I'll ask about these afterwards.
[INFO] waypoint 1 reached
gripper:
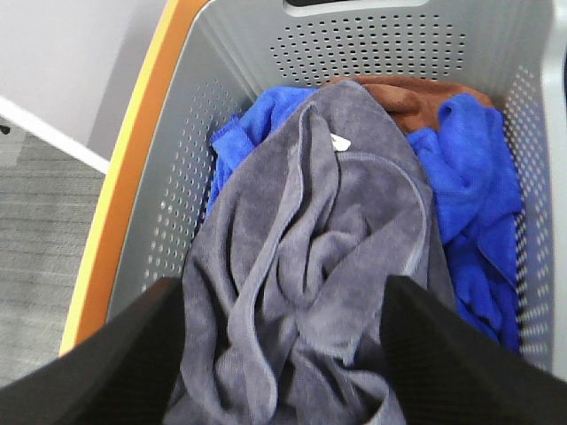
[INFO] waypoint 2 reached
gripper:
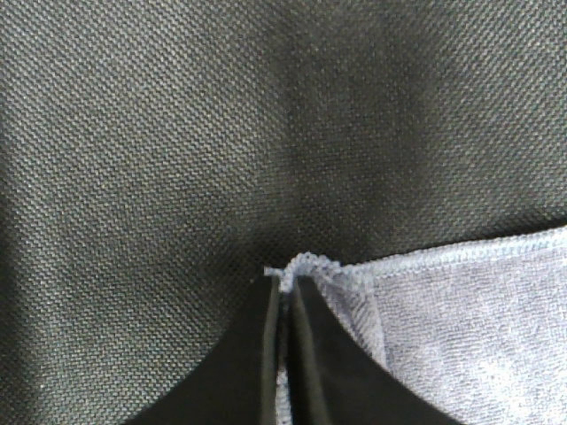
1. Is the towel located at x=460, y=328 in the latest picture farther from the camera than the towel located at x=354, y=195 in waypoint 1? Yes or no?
no
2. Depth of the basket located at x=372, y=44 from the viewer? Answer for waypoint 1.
38.4 centimeters
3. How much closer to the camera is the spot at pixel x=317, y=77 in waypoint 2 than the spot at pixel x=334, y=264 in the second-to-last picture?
15.5 centimeters
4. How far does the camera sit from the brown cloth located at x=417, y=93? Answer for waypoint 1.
40.4 centimeters
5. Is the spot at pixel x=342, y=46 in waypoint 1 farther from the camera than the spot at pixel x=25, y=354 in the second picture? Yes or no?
yes
